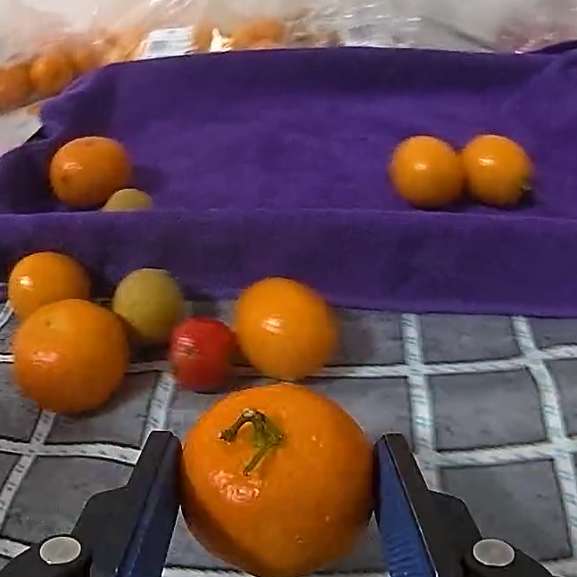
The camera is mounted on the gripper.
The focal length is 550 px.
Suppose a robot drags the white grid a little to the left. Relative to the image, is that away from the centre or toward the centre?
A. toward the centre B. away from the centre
A. toward the centre

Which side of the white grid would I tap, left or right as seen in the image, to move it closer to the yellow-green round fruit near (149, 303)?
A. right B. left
A. right

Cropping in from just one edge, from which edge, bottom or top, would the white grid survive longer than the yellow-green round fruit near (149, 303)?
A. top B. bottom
A. top

